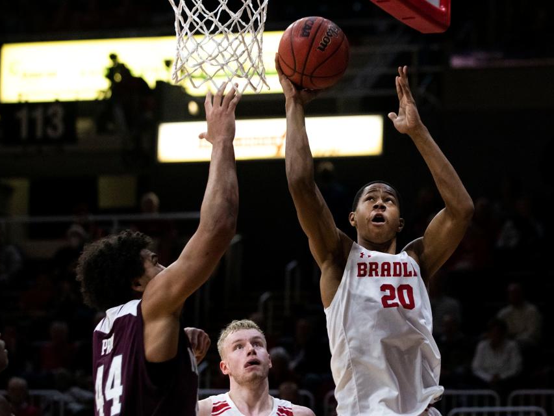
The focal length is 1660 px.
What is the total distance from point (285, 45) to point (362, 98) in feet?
55.5

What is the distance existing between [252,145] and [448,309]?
325 inches

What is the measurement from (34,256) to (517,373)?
12.5m

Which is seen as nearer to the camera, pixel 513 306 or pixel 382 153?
pixel 513 306

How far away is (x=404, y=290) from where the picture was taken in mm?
7526

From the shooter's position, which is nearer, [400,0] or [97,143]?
[400,0]

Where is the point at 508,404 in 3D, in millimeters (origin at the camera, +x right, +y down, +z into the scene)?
(2077, 1765, 14898)

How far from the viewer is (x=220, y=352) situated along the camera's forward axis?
9.74 meters

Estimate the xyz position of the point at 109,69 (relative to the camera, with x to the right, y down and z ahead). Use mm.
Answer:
(-2524, -2089, 24979)

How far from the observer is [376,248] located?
26.0 ft

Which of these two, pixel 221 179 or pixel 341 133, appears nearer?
pixel 221 179

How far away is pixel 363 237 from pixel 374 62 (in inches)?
693

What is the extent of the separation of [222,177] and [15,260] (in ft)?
56.1

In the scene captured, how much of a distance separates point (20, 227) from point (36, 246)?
3212mm

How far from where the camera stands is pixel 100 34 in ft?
91.4

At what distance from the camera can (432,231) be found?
7976mm

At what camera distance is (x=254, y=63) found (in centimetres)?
831

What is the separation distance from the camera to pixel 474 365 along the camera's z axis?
16081mm

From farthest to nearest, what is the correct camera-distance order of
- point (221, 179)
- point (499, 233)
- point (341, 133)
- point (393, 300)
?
point (341, 133)
point (499, 233)
point (393, 300)
point (221, 179)

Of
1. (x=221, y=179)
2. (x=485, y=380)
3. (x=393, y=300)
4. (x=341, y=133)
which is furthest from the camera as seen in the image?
(x=341, y=133)

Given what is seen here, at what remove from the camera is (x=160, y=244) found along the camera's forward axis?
20683 millimetres

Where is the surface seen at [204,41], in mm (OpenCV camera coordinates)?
(-371, -855, 8541)

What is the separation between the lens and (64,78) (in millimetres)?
28116
